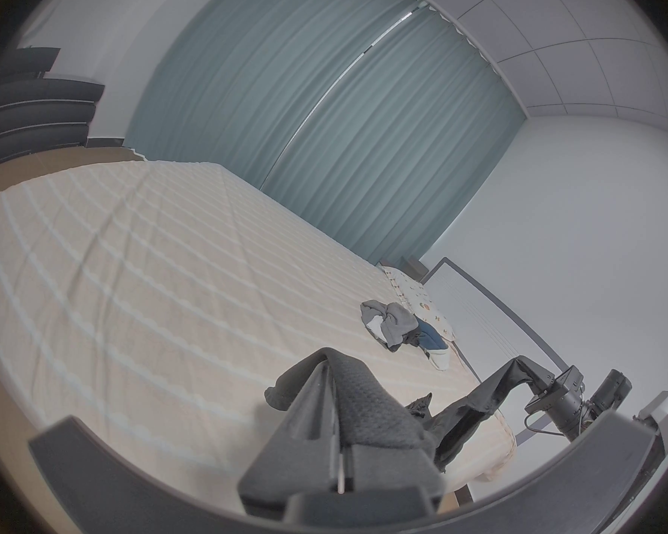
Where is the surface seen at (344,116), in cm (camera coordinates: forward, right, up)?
(131.5, 7.5, 120.8)

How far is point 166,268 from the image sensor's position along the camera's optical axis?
1.078 feet

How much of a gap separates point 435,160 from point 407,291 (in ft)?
4.099

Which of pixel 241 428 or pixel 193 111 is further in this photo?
pixel 193 111

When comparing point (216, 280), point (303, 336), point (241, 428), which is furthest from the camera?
point (303, 336)

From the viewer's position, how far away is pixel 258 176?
4.851ft

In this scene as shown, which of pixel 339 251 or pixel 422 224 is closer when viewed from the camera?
pixel 339 251

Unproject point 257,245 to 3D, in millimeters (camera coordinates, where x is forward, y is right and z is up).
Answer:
(649, -267, 73)

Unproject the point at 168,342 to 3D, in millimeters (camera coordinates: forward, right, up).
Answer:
(234, -256, -118)

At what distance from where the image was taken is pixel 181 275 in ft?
1.136

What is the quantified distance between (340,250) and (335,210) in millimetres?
517

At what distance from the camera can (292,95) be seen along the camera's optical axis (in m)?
1.204

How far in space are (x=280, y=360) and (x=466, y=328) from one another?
51.09 inches

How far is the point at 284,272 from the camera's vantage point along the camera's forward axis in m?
0.627

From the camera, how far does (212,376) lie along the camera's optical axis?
24.6 cm

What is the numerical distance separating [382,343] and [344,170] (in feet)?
4.559

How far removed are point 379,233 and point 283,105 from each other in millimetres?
1402

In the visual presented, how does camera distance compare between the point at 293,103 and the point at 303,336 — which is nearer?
the point at 303,336

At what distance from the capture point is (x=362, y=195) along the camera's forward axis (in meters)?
1.631

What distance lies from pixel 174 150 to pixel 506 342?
9.525ft

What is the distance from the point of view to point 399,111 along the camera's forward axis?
1308 millimetres

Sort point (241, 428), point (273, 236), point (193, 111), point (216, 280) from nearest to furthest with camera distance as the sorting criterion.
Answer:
point (241, 428)
point (216, 280)
point (273, 236)
point (193, 111)

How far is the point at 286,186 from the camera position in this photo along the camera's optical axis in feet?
5.067
